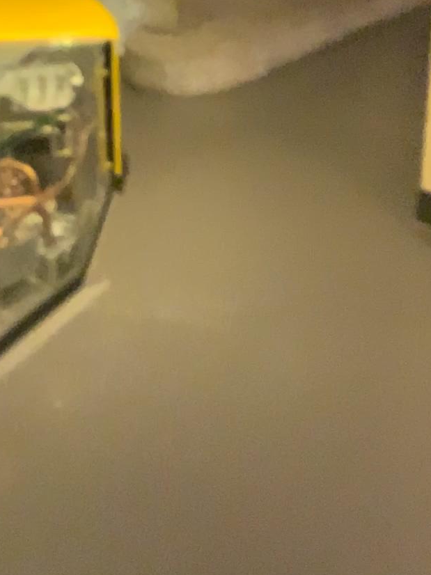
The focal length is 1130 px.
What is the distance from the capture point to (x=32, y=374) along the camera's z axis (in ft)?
8.08

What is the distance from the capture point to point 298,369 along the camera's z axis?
2486 mm

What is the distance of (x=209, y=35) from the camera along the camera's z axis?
13.5 feet

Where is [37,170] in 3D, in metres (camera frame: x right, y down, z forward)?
(-0.44, -0.28, 2.75)

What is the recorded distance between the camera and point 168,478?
2.18 m

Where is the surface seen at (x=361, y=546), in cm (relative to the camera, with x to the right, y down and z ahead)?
(25, 44, 202)

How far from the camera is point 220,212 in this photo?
3.13 m

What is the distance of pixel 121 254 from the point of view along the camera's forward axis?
2925 mm

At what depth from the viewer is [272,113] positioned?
3.77m

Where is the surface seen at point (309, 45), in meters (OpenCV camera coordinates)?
(0.36, -0.93, 4.30)

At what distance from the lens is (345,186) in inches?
130

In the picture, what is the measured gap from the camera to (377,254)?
2.94m
